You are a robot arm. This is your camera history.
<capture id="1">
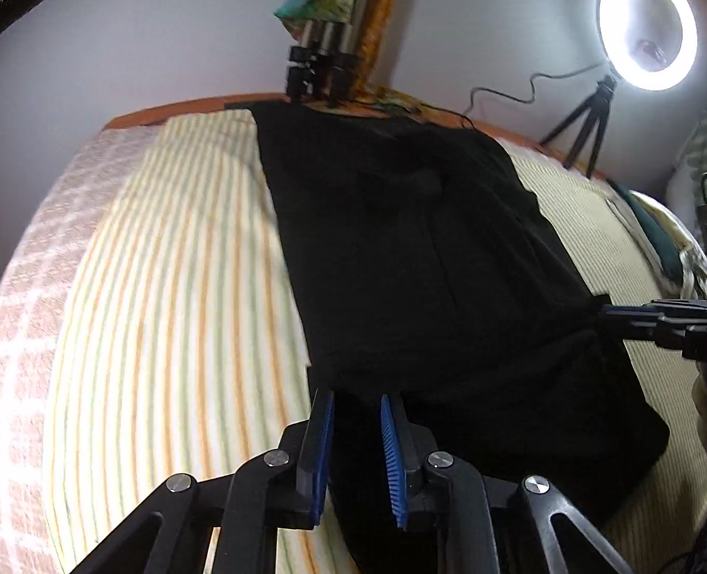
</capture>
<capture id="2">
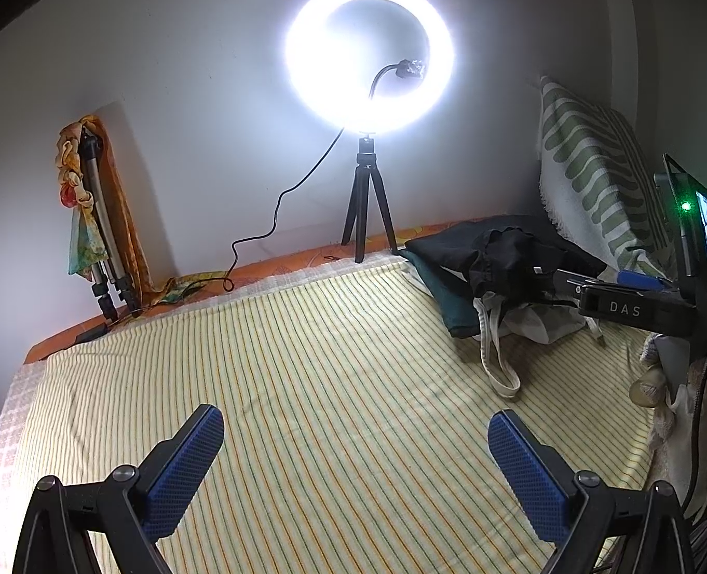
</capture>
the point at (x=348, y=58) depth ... 0.40 m
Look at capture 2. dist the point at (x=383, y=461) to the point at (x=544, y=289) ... 0.28 m
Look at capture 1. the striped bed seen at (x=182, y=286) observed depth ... 0.16 m
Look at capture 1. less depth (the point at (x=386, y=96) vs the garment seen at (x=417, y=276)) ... the garment seen at (x=417, y=276)
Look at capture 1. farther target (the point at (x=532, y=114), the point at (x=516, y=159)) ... the point at (x=532, y=114)
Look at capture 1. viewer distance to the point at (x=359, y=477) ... 0.11 m
